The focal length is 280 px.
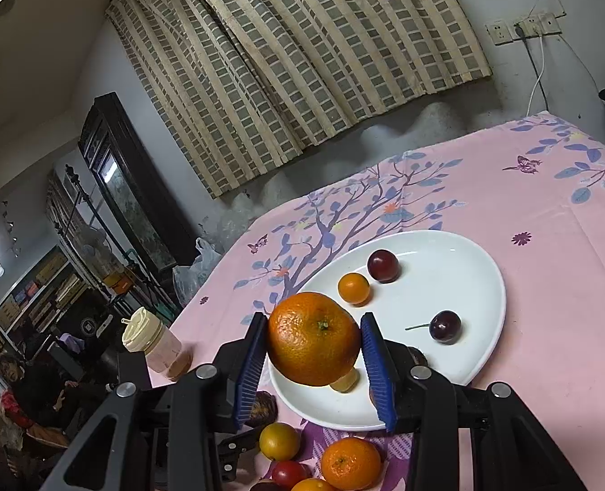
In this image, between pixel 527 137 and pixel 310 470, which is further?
pixel 527 137

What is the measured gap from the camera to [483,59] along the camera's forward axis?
601 millimetres

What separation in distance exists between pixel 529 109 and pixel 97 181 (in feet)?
8.399

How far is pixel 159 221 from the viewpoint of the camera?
5.145 ft

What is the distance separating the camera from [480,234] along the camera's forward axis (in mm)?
302

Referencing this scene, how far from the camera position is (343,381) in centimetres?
22.8

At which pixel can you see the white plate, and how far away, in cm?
[470,258], 25.5 cm

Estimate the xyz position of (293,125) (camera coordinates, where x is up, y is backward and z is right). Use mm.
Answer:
(477, -1034, -39)

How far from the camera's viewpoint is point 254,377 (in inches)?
3.56

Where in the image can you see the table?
(568, 273)

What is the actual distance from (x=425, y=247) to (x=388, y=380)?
0.279 metres

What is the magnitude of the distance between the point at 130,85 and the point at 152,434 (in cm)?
192.1

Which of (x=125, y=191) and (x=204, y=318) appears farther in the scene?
(x=125, y=191)

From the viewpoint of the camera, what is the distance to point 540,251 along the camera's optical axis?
21.6cm

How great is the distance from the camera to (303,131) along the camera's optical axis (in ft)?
3.461

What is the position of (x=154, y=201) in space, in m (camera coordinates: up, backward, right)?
(0.275, -1.548, -0.927)

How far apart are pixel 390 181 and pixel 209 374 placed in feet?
1.846

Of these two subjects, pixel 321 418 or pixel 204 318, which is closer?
pixel 321 418

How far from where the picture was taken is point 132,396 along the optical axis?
62mm
